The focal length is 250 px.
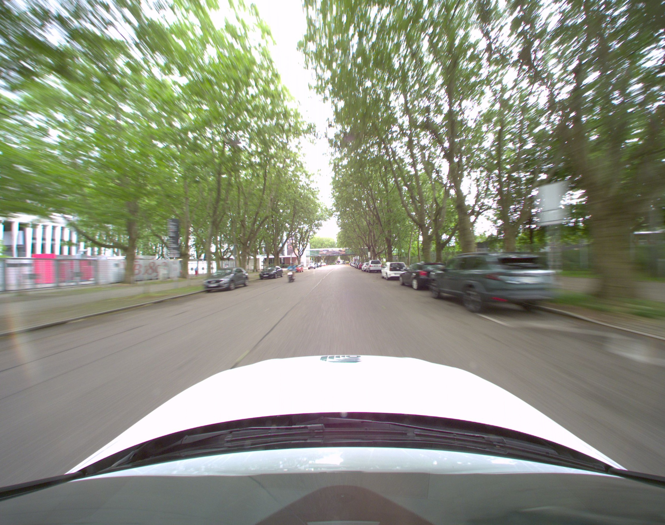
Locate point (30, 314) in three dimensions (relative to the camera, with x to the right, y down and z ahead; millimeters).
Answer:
(-11581, 1978, 9389)

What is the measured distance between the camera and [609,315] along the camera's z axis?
585 centimetres

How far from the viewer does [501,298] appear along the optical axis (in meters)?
6.17

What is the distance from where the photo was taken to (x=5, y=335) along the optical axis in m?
6.82

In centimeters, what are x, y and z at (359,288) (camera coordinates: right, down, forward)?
(125, 148, 1364)

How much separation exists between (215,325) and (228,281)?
1070 centimetres

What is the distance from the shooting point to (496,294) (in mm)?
6239

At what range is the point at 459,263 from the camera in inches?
310

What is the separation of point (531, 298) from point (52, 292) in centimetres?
2639

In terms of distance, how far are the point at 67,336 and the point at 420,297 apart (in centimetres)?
1075

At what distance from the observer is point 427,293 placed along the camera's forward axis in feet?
36.9

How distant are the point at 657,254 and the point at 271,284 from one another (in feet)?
69.8

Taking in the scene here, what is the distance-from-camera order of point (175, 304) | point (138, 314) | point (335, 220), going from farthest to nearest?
point (335, 220)
point (175, 304)
point (138, 314)

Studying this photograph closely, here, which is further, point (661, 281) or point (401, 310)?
point (661, 281)

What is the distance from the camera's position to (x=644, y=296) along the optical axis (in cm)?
658

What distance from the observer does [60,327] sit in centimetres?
766

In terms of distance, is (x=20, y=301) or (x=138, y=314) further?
(x=20, y=301)

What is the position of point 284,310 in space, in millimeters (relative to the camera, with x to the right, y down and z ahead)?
(-1710, 1570, 8061)

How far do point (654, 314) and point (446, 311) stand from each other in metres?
4.22

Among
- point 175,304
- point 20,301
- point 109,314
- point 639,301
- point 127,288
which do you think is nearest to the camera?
point 639,301

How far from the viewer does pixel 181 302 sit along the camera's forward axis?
39.4ft

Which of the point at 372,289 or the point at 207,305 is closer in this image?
the point at 207,305

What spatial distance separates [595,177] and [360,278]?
16.4 meters
